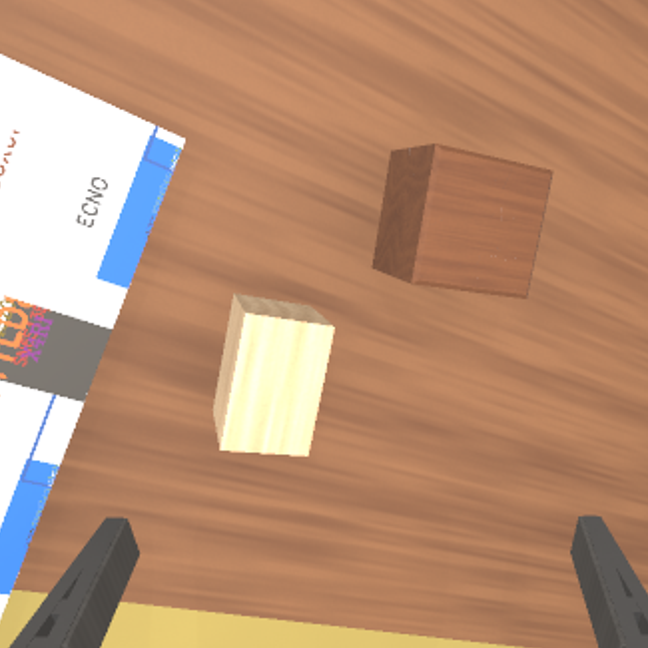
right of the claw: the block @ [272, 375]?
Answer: No
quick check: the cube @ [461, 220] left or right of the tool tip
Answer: right
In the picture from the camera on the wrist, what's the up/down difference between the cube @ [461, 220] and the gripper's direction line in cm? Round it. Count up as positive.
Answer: 7
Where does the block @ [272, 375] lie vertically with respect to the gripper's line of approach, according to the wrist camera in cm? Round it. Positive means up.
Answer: 4
